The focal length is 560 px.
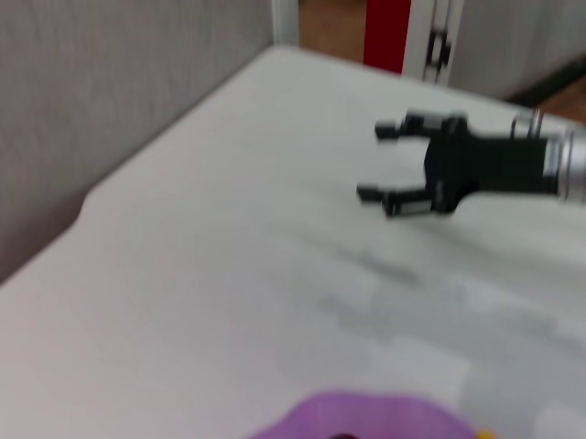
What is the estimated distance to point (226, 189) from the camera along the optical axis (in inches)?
23.66

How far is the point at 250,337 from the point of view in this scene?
0.474 metres

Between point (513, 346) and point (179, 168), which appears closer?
point (513, 346)

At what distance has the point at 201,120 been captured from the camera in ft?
2.253

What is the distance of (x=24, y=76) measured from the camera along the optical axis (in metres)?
0.518

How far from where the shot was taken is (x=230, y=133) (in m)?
0.668

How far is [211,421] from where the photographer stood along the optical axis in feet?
1.412

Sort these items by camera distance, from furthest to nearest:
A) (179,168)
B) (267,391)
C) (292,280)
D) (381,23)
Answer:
(381,23) > (179,168) > (292,280) > (267,391)

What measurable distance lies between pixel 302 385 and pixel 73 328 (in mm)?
205

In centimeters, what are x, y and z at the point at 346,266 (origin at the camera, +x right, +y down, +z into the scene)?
(5.6, 4.2, 52.7)

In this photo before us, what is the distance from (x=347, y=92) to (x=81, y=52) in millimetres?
324

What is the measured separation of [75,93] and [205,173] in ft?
0.506

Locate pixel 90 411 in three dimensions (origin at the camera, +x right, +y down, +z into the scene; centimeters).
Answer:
(-15.4, 14.8, 44.0)

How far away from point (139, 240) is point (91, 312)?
8.7 centimetres

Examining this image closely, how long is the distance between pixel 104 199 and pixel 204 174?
109 millimetres

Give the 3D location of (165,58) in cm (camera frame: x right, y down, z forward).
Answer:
(-14.5, -19.4, 66.8)

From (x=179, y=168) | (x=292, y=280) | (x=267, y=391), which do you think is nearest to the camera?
(x=267, y=391)

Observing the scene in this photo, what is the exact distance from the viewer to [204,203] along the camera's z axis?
588 millimetres

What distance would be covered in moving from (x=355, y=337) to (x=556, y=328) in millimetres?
168

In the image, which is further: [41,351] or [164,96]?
[164,96]

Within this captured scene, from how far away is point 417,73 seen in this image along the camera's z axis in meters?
1.265

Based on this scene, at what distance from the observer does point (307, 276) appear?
20.36 inches
